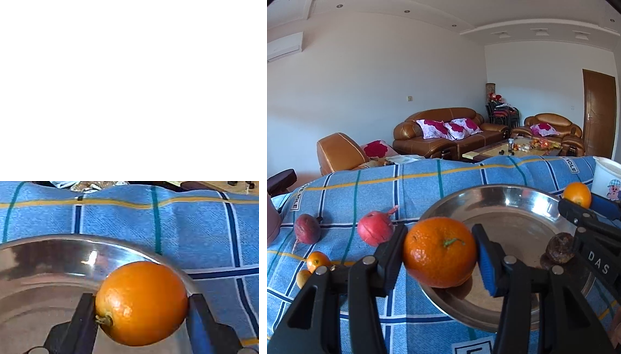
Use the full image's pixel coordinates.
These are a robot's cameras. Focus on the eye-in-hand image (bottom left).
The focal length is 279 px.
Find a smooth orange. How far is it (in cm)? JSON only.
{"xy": [142, 302], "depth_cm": 10.1}
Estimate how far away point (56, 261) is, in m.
0.252
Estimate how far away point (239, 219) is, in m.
0.273
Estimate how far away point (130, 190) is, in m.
0.304
